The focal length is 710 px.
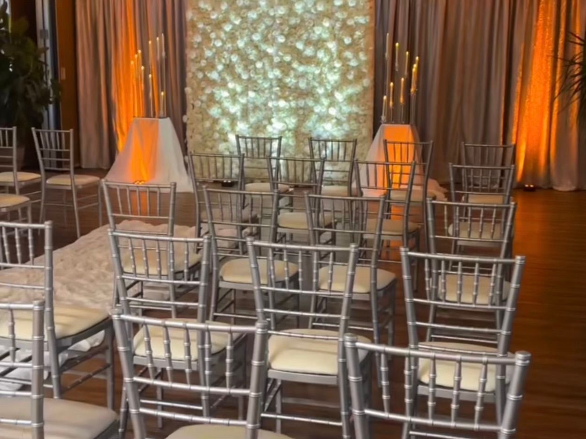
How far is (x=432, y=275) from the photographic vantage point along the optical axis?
2418mm

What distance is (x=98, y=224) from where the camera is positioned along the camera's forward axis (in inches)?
248

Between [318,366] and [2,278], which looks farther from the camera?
[2,278]

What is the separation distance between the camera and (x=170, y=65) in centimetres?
950

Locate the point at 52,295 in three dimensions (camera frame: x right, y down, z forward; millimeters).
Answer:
(-837, 263, 2475)

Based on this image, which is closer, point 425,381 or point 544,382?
point 425,381

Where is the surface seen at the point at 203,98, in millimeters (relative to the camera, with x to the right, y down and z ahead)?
(-1106, -1504, 8829)

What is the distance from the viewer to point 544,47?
8.57 m

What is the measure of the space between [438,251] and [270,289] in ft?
10.8

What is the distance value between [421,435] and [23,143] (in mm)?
8353

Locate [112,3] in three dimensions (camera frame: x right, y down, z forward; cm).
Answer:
(-242, -289, 956)

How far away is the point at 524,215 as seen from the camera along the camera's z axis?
22.8 ft

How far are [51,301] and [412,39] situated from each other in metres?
7.26

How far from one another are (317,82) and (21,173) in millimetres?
3799

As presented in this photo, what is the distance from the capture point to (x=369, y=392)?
263cm

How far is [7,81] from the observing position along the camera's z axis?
847cm

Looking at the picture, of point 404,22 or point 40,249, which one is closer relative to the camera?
point 40,249

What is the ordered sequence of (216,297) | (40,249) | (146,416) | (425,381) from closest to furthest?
(425,381) < (146,416) < (216,297) < (40,249)

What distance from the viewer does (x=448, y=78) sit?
352 inches

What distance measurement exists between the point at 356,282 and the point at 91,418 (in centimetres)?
151

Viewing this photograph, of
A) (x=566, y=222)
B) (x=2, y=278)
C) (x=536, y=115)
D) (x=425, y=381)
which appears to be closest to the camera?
(x=425, y=381)

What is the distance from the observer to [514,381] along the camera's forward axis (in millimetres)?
1367

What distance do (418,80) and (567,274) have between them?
181 inches
